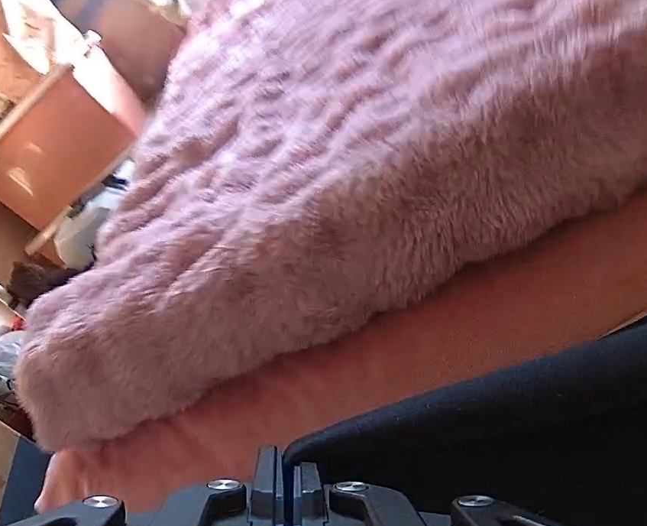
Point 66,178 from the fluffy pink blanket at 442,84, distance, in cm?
154.7 cm
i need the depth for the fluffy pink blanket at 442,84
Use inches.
14.7 in
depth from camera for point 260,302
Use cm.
37.1 cm
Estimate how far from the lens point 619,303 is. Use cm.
31.4 cm
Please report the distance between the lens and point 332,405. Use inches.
14.8 in
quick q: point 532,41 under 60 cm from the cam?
yes
